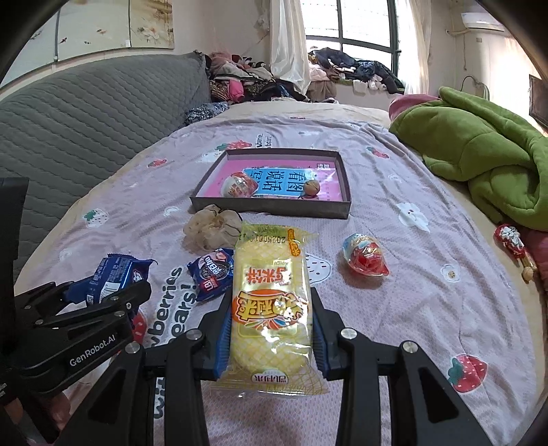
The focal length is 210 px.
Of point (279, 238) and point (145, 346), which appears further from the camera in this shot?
point (145, 346)

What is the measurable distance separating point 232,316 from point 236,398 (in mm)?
131

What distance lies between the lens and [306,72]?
72.71 inches

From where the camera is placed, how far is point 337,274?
25.8 centimetres

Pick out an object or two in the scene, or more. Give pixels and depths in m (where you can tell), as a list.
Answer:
- green blanket (480, 151)
- red-and-blue wrapped toy (365, 259): 0.231 m
- yellow rice-cracker packet (271, 305): 0.095 m

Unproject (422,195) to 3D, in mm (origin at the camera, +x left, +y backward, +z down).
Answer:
(-349, -388, -103)

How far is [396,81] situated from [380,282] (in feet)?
10.423

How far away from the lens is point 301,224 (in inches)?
13.66

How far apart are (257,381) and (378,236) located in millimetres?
301

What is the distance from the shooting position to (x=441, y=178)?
1.537 ft

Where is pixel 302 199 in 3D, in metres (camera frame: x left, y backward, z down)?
(-0.052, -0.349, -0.068)

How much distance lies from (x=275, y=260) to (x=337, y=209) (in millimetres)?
271

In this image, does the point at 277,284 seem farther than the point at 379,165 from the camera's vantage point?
No

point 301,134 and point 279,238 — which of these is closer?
point 279,238

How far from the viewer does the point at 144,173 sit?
552 mm

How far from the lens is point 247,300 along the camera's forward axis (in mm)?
96

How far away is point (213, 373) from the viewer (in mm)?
62

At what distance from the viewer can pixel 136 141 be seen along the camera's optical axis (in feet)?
2.558
